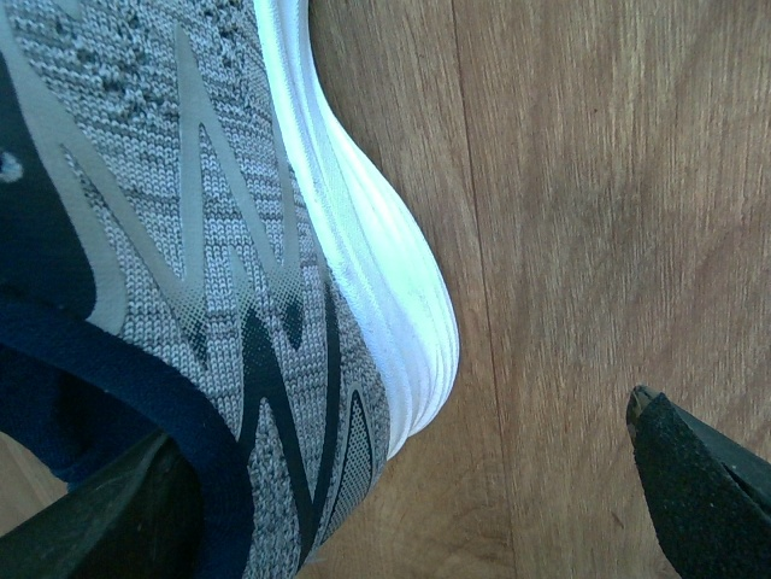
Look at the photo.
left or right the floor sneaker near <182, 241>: left
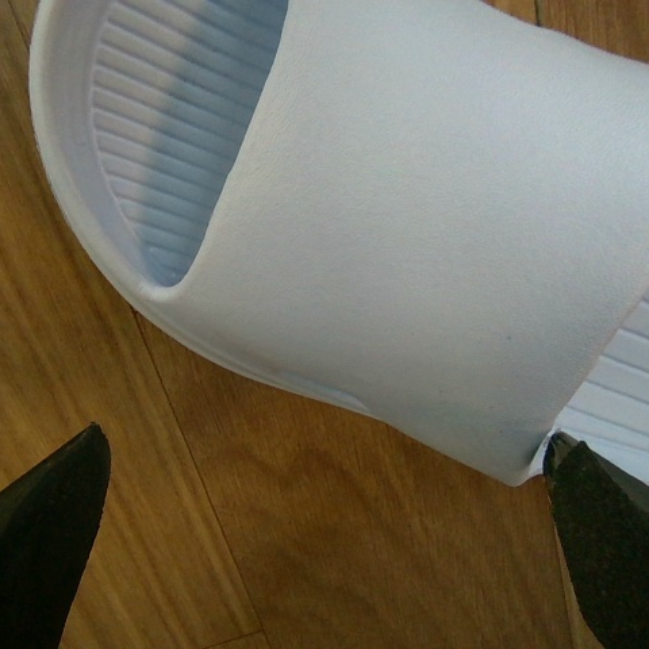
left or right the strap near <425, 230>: right
